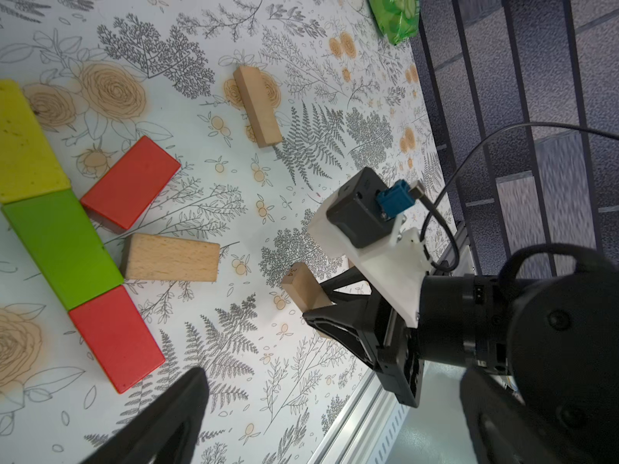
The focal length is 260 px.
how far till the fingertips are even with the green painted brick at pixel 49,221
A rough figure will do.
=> Around 3 in.
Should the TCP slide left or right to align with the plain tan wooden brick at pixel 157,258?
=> Left.
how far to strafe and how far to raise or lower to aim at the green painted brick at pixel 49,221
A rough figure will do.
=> Left 6 in; up 1 in.
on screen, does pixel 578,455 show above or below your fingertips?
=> Below.
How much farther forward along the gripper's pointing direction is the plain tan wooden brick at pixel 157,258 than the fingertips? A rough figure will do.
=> Around 4 in.
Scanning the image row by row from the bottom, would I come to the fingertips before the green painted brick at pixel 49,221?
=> Yes.
